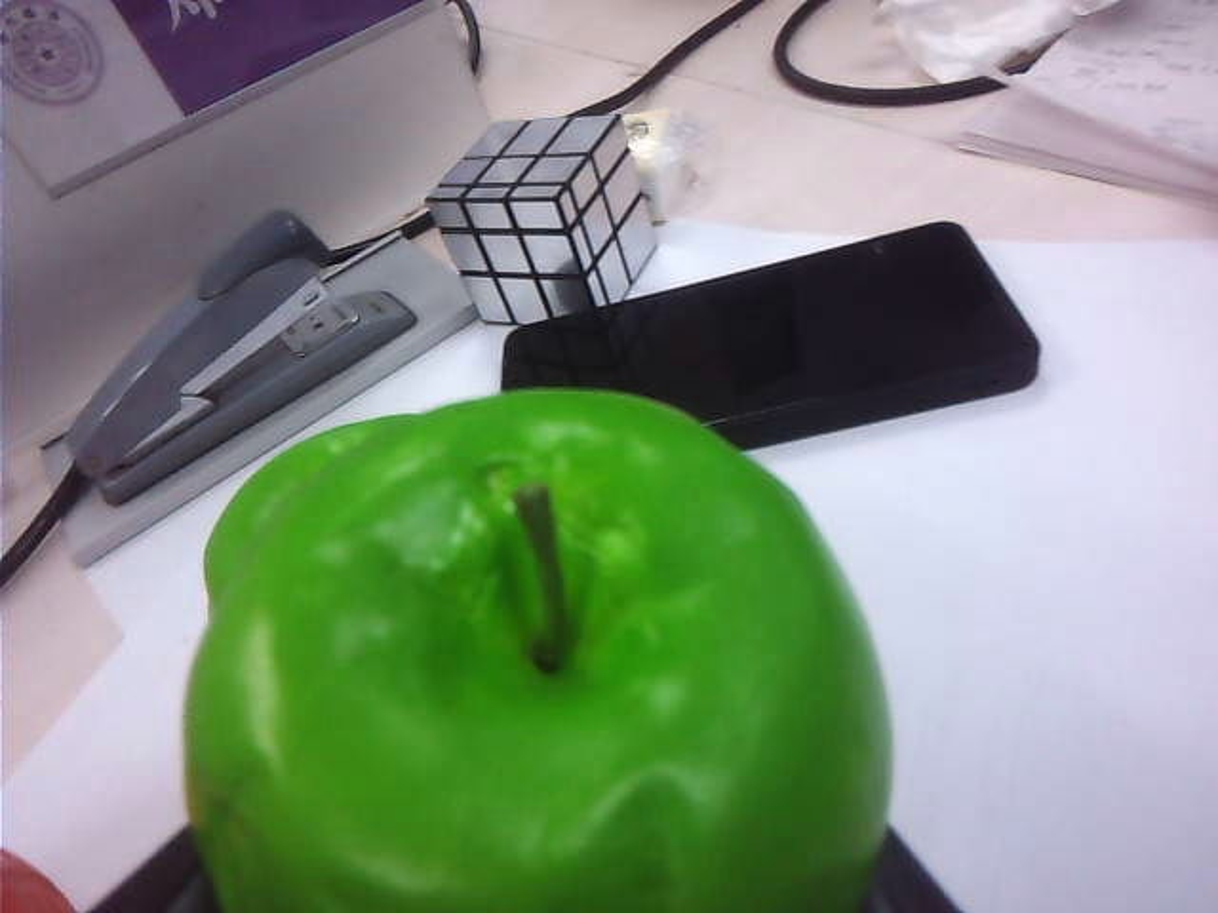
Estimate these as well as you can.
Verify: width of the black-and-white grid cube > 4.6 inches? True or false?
false
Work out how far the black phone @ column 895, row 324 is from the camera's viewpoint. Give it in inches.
10.7
